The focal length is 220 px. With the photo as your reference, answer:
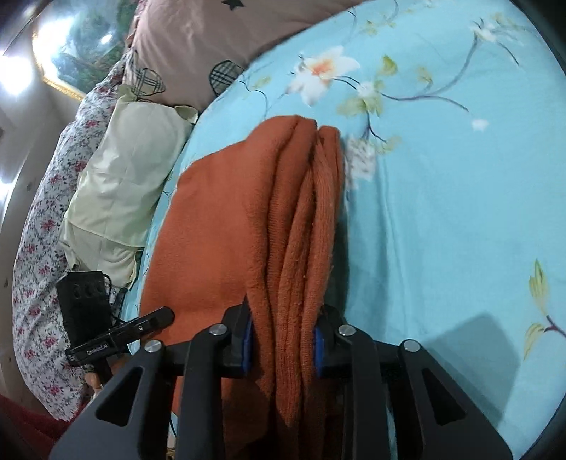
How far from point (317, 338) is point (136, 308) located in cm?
50.9

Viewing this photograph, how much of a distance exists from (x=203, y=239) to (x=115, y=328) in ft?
0.442

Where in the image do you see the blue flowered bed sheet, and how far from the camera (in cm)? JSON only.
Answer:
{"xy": [442, 212], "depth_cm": 8.8}

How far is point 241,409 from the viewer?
0.242 ft

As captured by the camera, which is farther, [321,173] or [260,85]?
[260,85]

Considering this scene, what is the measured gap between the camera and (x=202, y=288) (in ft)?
0.526

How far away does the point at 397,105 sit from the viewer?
0.436 feet

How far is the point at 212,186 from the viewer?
0.214m

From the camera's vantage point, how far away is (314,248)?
101 mm

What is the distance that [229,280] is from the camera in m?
0.143

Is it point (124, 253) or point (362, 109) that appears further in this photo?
point (124, 253)

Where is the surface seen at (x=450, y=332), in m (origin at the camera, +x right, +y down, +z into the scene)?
(0.071, 0.041, 0.063)

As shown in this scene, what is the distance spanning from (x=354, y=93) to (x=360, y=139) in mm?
64

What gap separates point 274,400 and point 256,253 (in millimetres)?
72

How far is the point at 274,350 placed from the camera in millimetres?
86

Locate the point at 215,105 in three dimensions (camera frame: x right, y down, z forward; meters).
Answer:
(-0.161, -0.316, 0.453)

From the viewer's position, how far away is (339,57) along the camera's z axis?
7.63 inches

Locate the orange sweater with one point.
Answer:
[248,230]

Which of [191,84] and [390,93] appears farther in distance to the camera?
[191,84]
